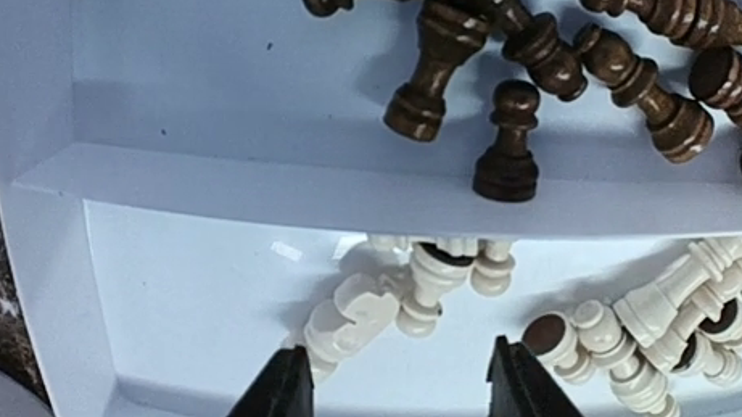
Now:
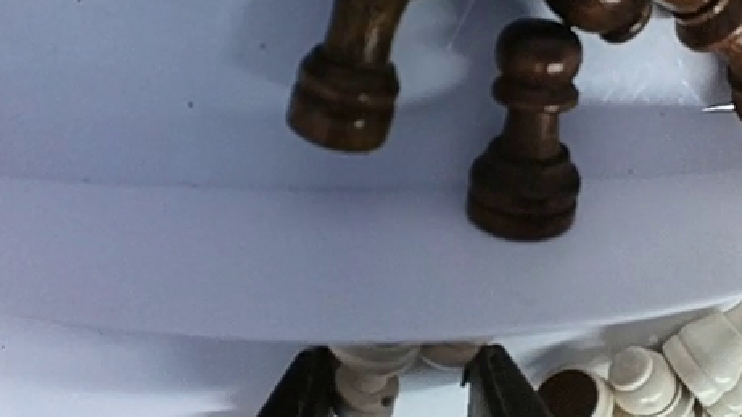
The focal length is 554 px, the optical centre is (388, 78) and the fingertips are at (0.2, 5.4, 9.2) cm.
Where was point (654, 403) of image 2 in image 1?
[605, 341]
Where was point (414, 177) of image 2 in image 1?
[444, 165]
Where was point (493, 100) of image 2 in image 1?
[490, 122]
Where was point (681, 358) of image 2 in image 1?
[624, 310]
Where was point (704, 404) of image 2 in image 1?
[642, 349]
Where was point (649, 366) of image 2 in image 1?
[600, 312]
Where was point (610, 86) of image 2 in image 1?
[575, 122]
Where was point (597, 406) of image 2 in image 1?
[564, 337]
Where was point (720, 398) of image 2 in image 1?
[653, 343]
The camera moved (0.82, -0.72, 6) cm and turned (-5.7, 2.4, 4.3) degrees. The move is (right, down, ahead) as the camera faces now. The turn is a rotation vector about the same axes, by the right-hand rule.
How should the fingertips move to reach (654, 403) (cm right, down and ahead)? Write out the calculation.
Same point in image 1: (605, 341)
Lens distortion: too large to triangulate
Estimated depth ≈ 8.7 cm
Right of the camera ≈ 5.2 cm
Down from the camera ≈ 6.4 cm
Offset = (right, down, depth) - fingertips = (5.2, 6.4, 8.7) - (0.2, 5.4, 9.2) = (5.0, 1.0, -0.5) cm
Between the fingers? maybe
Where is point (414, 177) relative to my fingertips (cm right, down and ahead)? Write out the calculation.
Same point in image 1: (444, 165)
Lens distortion: small
With the camera's turn undone = (444, 165) rotated by (5.7, -2.4, -4.3) degrees = (424, 106)
Parallax in y = 106 - 177 = -71 px
Pixels from centre = 106 - 78 = 28 px
Depth = (focal length · move down - pixels from centre · move ahead) / parallax = (554 · (-0.72) - 28 · 6) / (-71) = (-398.88 - 168) / (-71) = -566.88 / (-71) = 8.0 cm
Right of the camera = (x - centre x) · depth / focal length = (414 - 388) · 8.0 / 554 = 0.4 cm
Down from the camera = (y - centre y) · depth / focal length = (177 - 78) · 8.0 / 554 = 1.4 cm
Offset = (right, down, depth) - fingertips = (0.4, 1.4, 8.0) - (0.2, 5.4, 9.2) = (0.2, -4.0, -1.2) cm
Between the fingers? no
